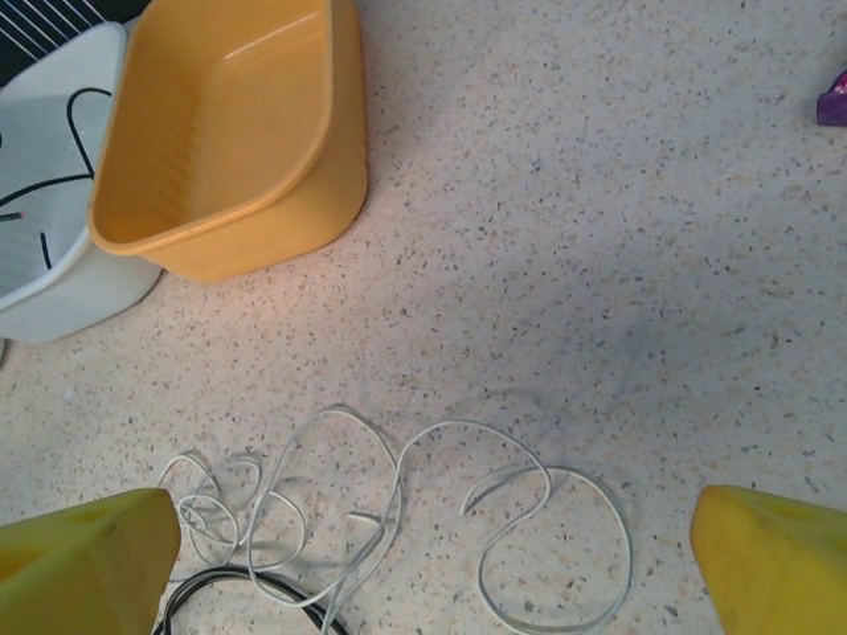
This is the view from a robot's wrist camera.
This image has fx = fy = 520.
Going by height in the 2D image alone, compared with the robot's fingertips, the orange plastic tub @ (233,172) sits higher.
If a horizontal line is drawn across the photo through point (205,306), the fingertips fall below it.
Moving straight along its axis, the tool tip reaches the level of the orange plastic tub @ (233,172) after 30.4 centimetres.
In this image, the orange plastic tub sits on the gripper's left.
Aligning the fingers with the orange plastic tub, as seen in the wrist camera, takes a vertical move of 0.6 centimetres up.
